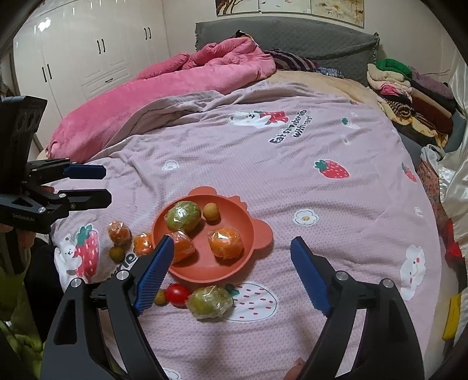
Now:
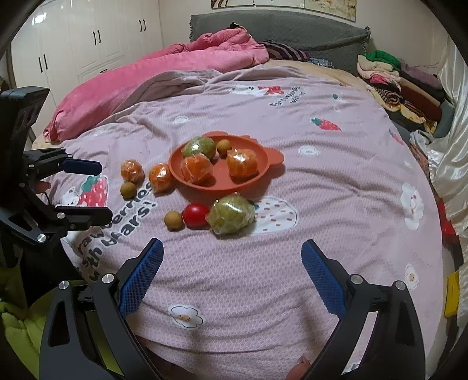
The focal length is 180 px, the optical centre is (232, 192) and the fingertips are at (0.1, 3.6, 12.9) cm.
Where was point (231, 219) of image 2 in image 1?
[207, 312]
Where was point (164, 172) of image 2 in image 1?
[147, 243]
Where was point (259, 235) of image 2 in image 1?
[235, 322]
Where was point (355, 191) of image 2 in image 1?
[350, 266]
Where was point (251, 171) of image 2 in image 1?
[233, 255]
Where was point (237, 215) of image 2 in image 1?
[212, 310]
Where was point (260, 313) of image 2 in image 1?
out of view
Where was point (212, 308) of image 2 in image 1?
[190, 374]
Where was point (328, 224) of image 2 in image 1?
[307, 313]
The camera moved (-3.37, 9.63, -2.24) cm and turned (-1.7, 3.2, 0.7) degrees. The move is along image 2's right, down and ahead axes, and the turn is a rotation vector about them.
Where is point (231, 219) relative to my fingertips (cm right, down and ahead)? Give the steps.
In image 1: (207, 312)
Lens distortion: too large to triangulate
Depth ≈ 18.3 cm
Right of the camera = (x − centre x) × depth / focal length = (231 − 232) × 18.3 / 180 = -0.1 cm
Down from the camera = (y − centre y) × depth / focal length = (219 − 192) × 18.3 / 180 = 2.7 cm
Offset = (right, down, depth) − fingertips = (-0.1, 2.7, 18.3) − (0.1, 3.6, 12.9) = (-0.2, -0.9, 5.4) cm
Between the fingers? no
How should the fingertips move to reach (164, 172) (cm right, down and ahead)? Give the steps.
In image 1: (147, 243)
Lens distortion: too large to triangulate
Depth ≈ 23.5 cm
Right of the camera ≈ -9.3 cm
Down from the camera ≈ -2.9 cm
Offset = (right, down, depth) − fingertips = (-9.3, -2.9, 23.5) − (0.1, 3.6, 12.9) = (-9.4, -6.5, 10.6) cm
Between the fingers? no
